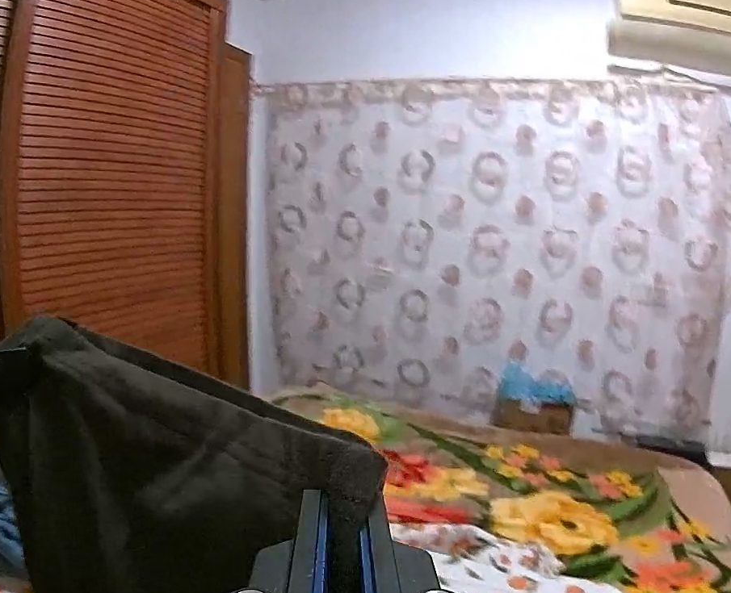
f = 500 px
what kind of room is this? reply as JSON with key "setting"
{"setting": "bedroom"}
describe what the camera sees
A gripper holds a dark piece of fabric in front of a bed with a floral cover, with a patterned curtain behind and a brown louvered door on the left.
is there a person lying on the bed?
No, nobody is visible on the bed.
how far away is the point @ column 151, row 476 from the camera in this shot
0.5 ft
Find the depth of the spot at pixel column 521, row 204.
6.9 ft
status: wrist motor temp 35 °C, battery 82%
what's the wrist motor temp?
35 °C
